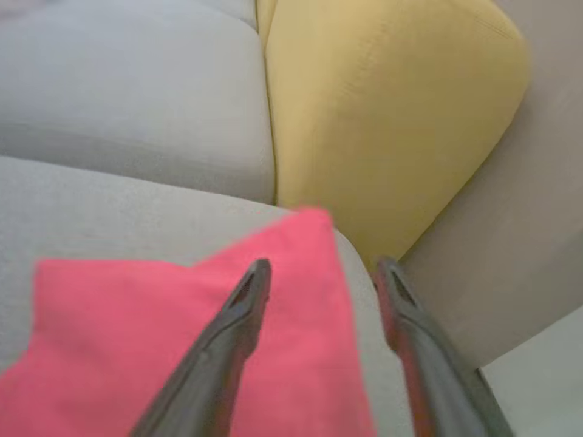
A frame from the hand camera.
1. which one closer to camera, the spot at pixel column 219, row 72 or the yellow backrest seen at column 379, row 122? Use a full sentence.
Between the spot at pixel column 219, row 72 and the yellow backrest seen at column 379, row 122, the one that comes first in depth is the yellow backrest seen at column 379, row 122.
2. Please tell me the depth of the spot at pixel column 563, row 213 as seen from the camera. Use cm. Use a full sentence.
From where the picture was taken, the spot at pixel column 563, row 213 is about 37.0 centimeters away.
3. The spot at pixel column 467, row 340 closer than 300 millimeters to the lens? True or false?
false
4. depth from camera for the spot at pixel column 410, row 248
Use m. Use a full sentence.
The camera is separated from the spot at pixel column 410, row 248 by 0.628 meters.
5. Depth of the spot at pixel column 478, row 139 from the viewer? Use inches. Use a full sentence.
The depth of the spot at pixel column 478, row 139 is 17.2 inches.
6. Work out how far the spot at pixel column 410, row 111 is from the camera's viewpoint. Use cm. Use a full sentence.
In camera coordinates, the spot at pixel column 410, row 111 has a depth of 40.7 centimeters.
